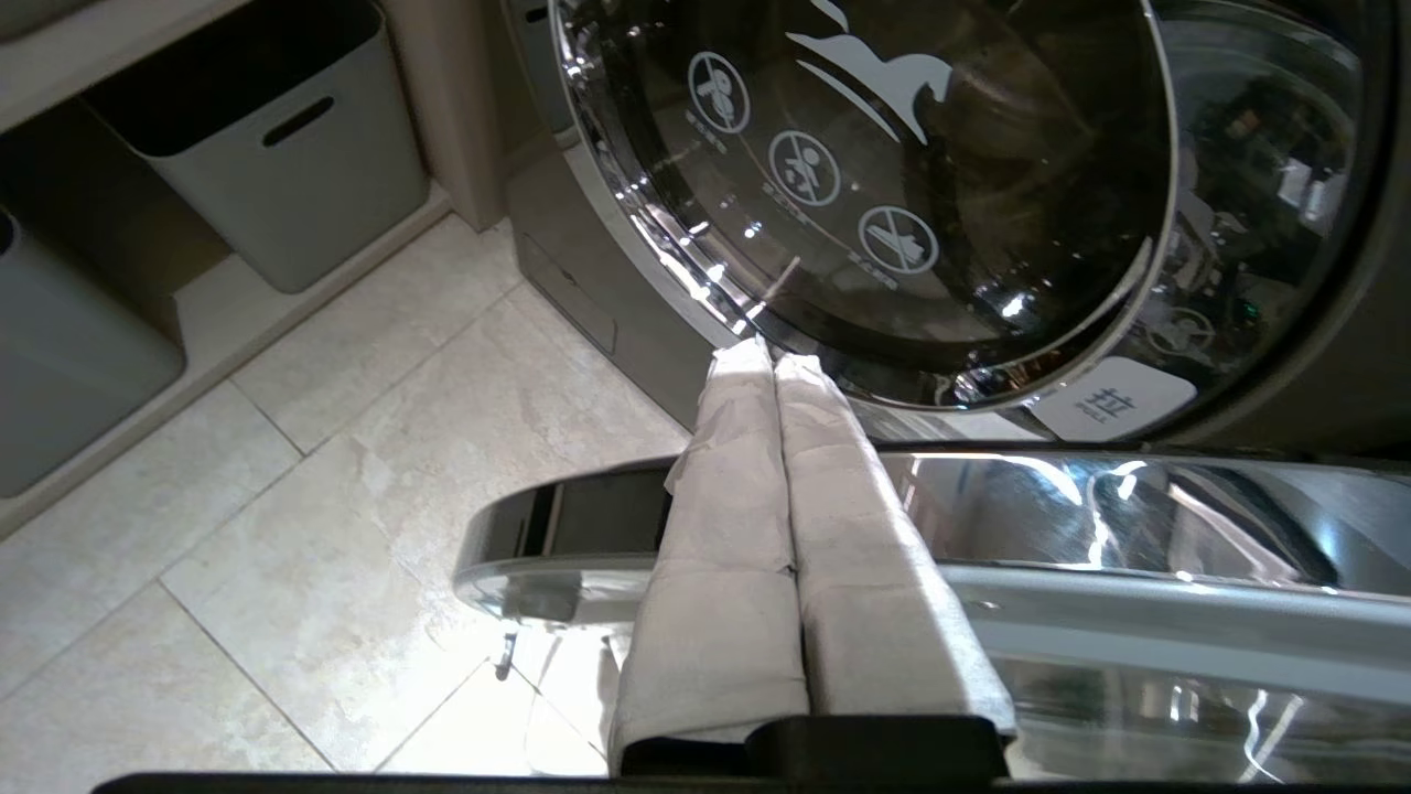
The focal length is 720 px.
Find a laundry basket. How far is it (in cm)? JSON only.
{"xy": [305, 200], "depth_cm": 77.9}
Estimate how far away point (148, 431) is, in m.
0.86
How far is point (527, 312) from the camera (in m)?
1.01
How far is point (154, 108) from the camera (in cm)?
67.7
